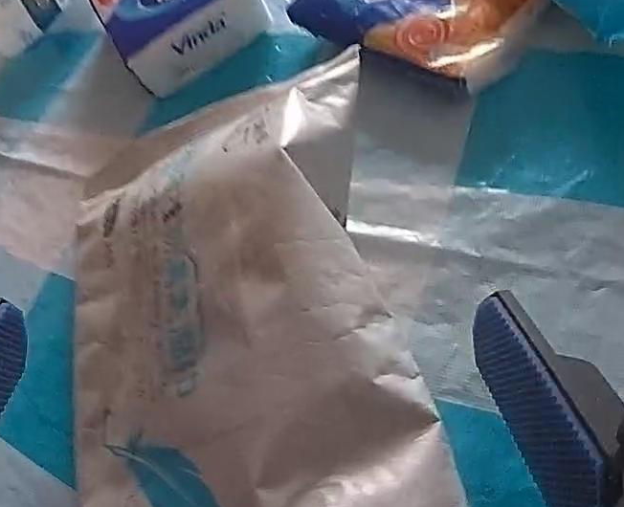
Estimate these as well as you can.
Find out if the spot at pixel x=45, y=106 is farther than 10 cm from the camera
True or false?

True

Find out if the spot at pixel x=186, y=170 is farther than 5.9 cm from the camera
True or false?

True

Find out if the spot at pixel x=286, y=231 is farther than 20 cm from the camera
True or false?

False

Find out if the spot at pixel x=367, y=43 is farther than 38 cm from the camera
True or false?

False

